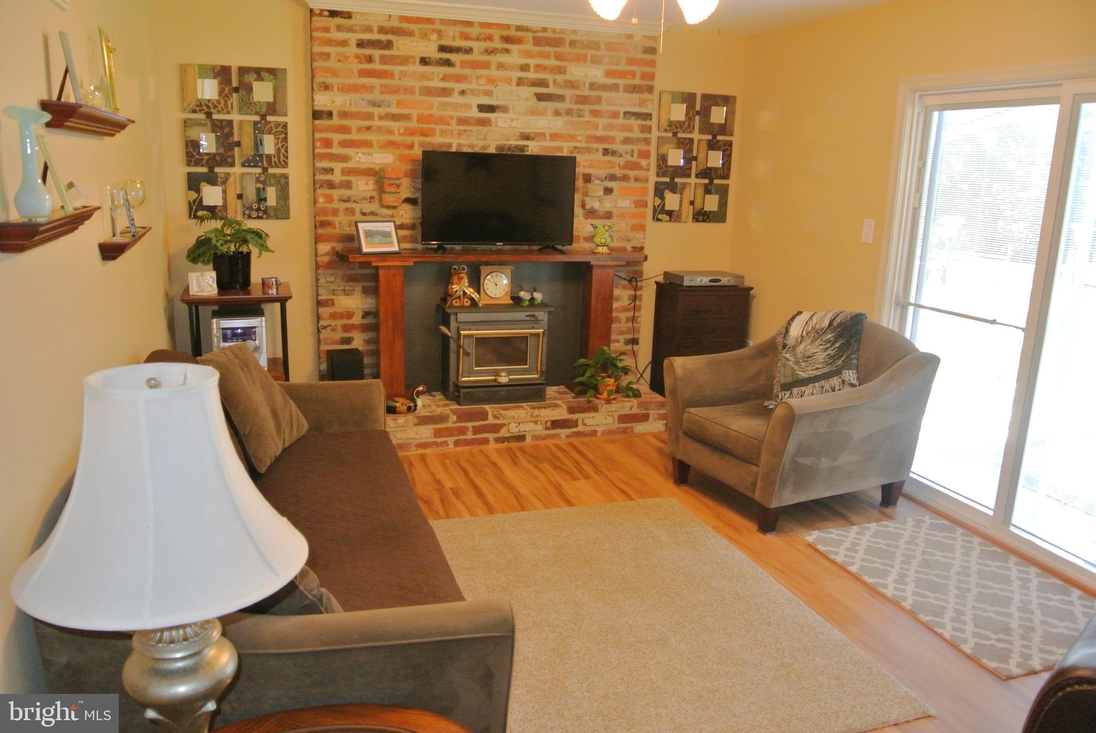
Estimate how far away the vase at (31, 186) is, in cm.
205.0
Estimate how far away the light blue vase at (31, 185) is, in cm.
205.0
